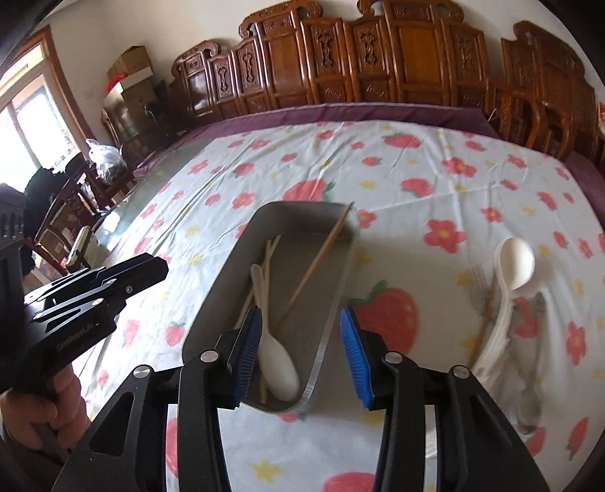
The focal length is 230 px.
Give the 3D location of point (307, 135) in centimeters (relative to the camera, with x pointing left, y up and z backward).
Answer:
(-1.6, 28.7, -50.6)

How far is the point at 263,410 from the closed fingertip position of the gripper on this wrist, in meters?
0.076

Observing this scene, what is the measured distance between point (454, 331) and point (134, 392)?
238 millimetres

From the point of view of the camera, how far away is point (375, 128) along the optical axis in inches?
18.19

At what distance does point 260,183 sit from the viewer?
16.16 inches

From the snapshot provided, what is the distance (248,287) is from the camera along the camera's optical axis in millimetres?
262

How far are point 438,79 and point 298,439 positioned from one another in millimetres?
1271

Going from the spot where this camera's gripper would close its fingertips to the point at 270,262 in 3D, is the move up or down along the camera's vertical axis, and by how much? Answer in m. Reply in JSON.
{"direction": "up", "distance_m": 0.028}

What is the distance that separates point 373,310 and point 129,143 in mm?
1834

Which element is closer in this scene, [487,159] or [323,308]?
[323,308]

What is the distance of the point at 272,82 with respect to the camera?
3.431 feet

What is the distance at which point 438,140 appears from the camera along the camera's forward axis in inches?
15.04

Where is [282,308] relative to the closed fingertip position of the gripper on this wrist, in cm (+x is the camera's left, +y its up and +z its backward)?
(2.1, -1.9, -11.1)

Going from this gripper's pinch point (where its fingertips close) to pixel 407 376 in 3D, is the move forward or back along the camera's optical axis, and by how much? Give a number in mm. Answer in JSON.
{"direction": "back", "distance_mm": 64}

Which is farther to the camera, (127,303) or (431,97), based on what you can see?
(431,97)

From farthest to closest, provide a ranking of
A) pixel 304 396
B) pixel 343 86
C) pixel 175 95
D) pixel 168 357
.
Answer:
pixel 175 95 → pixel 343 86 → pixel 168 357 → pixel 304 396

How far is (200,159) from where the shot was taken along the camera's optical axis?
0.601 meters

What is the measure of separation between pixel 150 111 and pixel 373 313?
1.837m

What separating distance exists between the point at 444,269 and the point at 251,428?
0.833ft

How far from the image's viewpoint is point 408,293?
0.217 metres

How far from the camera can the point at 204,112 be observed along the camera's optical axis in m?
1.345

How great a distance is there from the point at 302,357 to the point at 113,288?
0.552 ft

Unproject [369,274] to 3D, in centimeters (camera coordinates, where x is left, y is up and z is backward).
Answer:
(-7.3, -2.1, -24.2)

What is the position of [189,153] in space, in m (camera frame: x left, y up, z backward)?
(0.386, 0.351, -0.685)

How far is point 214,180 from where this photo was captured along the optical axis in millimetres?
474

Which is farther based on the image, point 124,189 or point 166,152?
point 124,189

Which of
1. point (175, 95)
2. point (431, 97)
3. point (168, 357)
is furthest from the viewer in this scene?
point (175, 95)
